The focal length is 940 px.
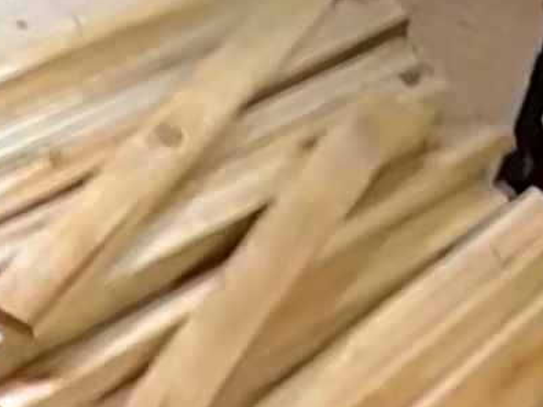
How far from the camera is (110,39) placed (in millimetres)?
903

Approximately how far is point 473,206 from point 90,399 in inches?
14.53

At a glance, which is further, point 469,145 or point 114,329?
point 469,145

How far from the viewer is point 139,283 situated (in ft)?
2.296

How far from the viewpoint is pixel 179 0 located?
1000 millimetres

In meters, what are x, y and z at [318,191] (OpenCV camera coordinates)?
(0.035, -0.009, 0.733)

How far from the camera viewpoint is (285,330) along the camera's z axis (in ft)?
2.298

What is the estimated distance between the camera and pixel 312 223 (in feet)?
2.309

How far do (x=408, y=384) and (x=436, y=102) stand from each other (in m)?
0.307

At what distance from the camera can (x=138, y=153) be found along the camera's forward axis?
749 millimetres

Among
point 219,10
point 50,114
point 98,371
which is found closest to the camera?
point 98,371

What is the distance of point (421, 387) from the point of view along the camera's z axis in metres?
0.660

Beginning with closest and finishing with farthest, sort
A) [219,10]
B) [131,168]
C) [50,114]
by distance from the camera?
[131,168] → [50,114] → [219,10]

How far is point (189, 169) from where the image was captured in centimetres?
75.9

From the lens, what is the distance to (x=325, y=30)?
0.919m

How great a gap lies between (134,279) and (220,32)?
30.6 cm

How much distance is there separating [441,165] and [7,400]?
1.373 feet

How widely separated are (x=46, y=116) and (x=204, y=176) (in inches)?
6.36

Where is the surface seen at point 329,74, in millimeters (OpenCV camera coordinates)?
(51, -117, 877)

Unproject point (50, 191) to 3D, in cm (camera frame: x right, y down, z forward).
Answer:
(-17.7, -1.0, 74.0)

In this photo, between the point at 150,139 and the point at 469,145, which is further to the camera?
the point at 469,145

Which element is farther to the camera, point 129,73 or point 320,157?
point 129,73

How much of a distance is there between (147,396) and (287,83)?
0.365 meters
